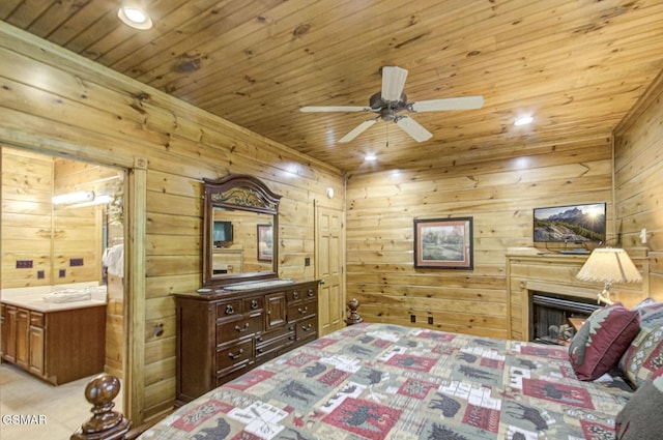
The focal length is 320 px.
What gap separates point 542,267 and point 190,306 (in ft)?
12.6

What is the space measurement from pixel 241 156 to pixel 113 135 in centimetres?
132

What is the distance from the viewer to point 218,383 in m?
2.62

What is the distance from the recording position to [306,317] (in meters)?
3.71

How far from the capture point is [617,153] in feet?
12.0

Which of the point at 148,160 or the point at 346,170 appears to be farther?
the point at 346,170

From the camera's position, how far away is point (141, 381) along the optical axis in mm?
2523

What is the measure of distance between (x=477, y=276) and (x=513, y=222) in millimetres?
880

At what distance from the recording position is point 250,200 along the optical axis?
142 inches

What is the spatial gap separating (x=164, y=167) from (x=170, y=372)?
68.1 inches

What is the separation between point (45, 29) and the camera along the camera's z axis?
193cm

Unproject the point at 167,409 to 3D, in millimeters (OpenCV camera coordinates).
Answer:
(-1361, 1572, 2689)

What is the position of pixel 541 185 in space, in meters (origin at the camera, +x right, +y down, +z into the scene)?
(2.71, -0.44, 4.19)

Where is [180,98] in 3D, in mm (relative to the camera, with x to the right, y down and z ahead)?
(-1311, -1054, 2820)

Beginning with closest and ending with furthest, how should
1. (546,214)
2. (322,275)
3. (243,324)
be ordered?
1. (243,324)
2. (546,214)
3. (322,275)

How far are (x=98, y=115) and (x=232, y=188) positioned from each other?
51.2 inches

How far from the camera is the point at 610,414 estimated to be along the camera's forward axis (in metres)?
1.27

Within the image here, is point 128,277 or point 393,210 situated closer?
point 128,277

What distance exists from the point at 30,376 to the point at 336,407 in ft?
13.5

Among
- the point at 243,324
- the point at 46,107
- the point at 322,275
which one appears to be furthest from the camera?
the point at 322,275

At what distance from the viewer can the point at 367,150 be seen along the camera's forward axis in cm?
442

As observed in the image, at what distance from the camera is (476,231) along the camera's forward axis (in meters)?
4.54

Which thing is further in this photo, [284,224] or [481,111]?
[284,224]
